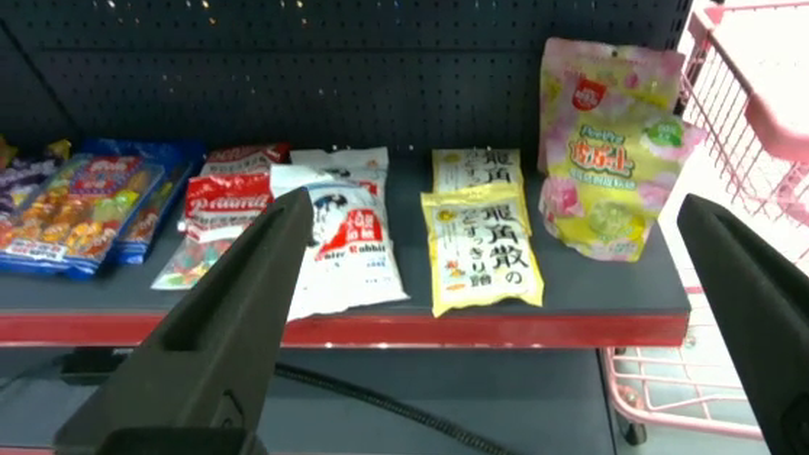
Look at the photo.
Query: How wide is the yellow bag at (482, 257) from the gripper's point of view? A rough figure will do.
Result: 12 cm
